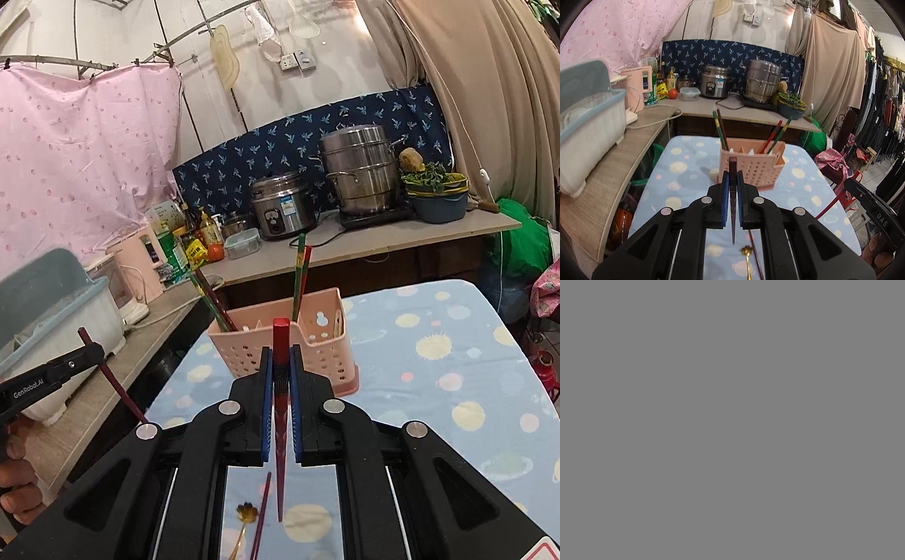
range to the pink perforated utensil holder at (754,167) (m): 0.328
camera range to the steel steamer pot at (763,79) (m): 0.871
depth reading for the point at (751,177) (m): 0.352
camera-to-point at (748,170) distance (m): 0.335
